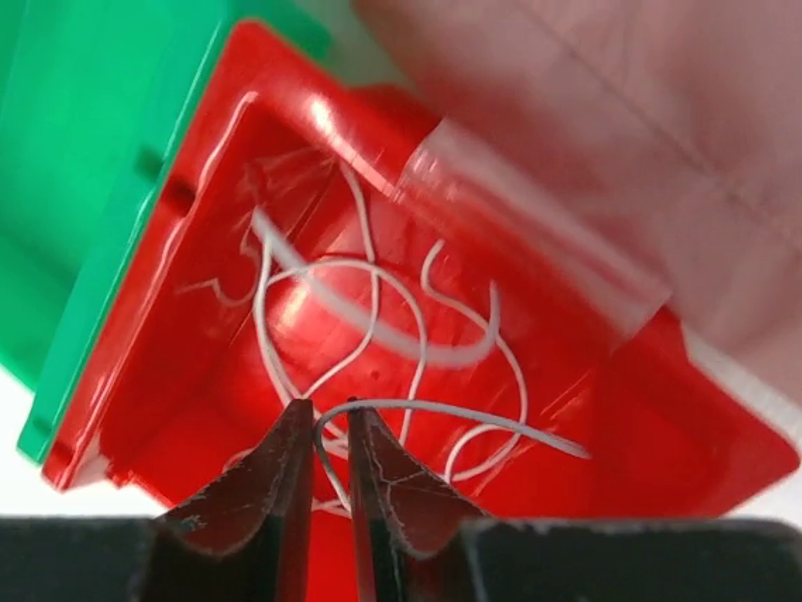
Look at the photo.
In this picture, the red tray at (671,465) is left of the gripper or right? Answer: right
